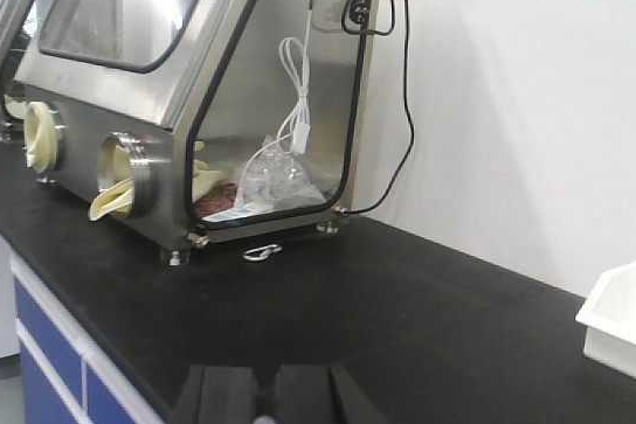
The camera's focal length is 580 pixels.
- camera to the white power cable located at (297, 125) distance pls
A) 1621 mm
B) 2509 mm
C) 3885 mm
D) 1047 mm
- D) 1047 mm
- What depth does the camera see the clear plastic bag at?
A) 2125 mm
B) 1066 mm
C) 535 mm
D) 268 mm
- B) 1066 mm
